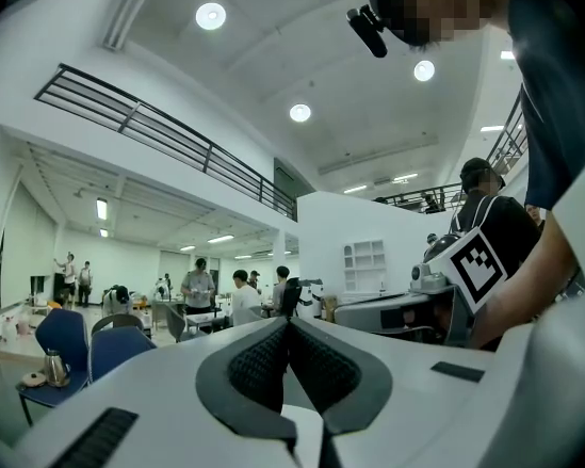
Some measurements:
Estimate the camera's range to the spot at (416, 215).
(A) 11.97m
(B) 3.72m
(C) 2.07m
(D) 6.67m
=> B
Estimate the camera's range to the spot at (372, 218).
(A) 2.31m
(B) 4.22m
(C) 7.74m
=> B
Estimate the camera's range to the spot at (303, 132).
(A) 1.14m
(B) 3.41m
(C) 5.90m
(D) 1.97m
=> C
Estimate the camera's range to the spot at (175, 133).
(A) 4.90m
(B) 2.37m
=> B
